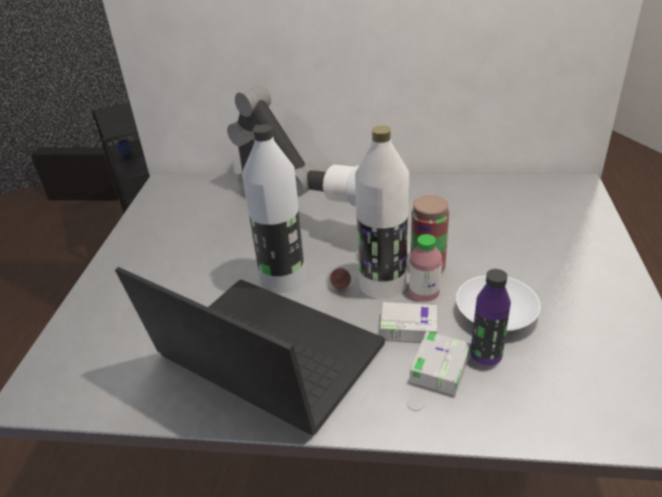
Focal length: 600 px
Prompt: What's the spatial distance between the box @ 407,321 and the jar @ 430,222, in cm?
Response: Best guess: 18.2 cm.

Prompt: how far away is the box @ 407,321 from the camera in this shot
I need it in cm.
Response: 98.4 cm from the camera.

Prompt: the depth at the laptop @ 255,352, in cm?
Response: Maybe 76.9 cm.

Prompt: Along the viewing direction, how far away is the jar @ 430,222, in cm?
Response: Estimated at 104.3 cm.

